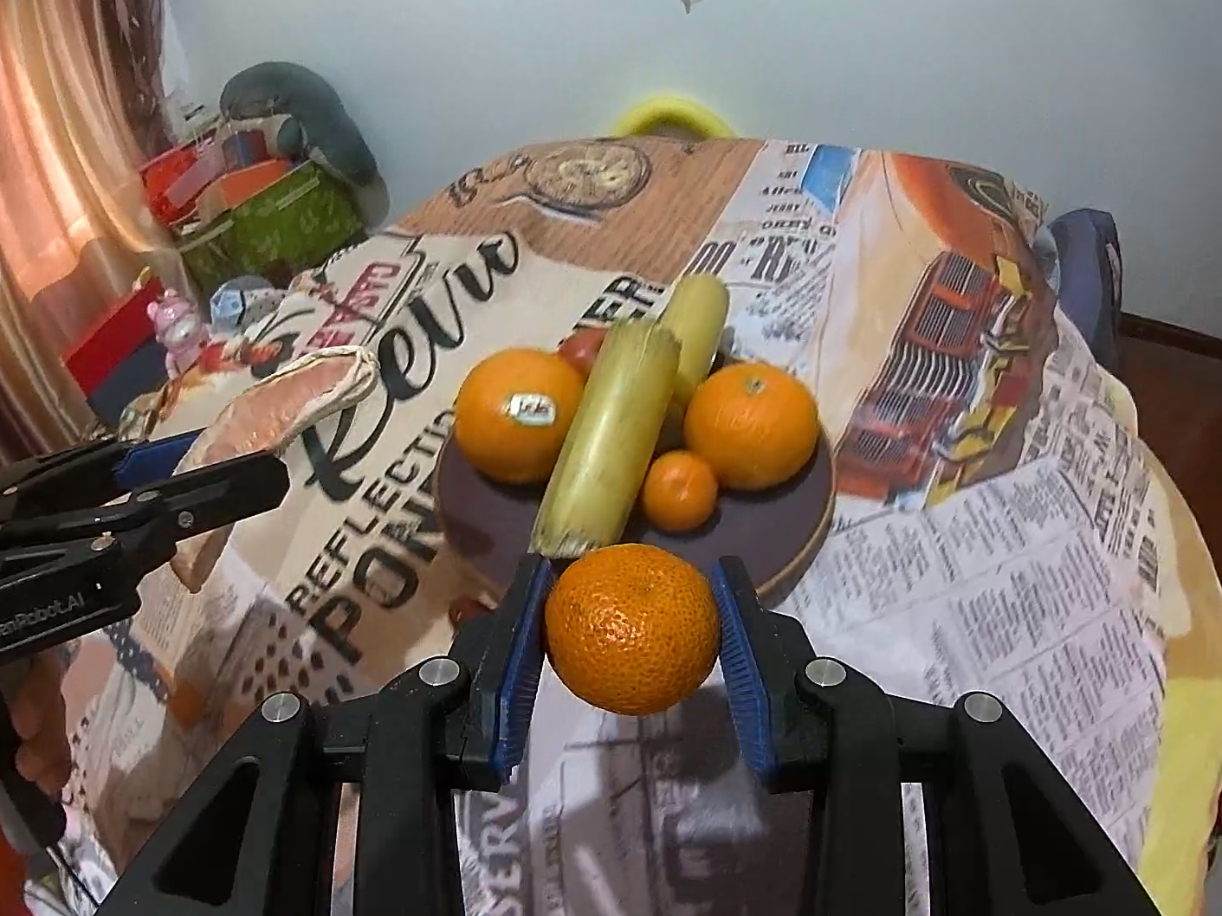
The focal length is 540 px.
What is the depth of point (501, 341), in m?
0.373
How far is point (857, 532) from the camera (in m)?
0.224
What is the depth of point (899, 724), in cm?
6.5
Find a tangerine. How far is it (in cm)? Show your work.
Pixel: (630, 612)
Edge pixels: (547, 644), (717, 615)
Span in pixels = √((717 − 547)² + (644 − 615)²) = 172 px
Actual span ≈ 3.4 cm
Depth = focal length × actual span ÷ span in pixels = 540 × 3.4 ÷ 172 = 10.7 cm
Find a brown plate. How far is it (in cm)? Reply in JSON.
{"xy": [779, 526], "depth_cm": 22.5}
